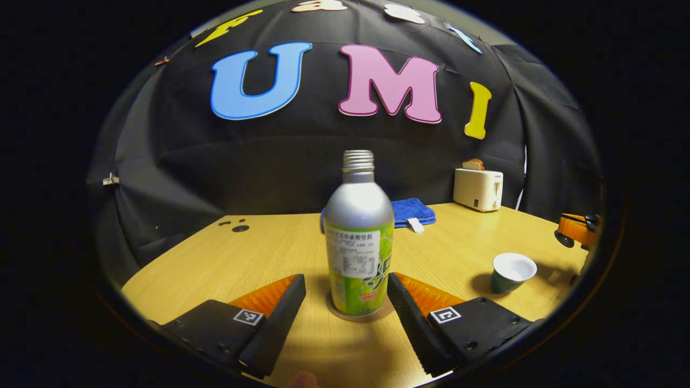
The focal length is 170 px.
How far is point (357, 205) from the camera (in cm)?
12.6
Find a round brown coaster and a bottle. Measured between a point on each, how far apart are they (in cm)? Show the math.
Round brown coaster: pixel (356, 318), depth ≈ 15.0 cm
Bottle: pixel (358, 214), depth ≈ 12.4 cm
Difference across the image ≈ 14.4 cm
Depth difference = 15.0 - 12.4 = 2.6 cm
Total distance = √(difference across the image² + depth difference²) = √(14.4² + 2.6²) = 14.6 cm
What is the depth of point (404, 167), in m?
0.550
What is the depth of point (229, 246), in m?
0.336
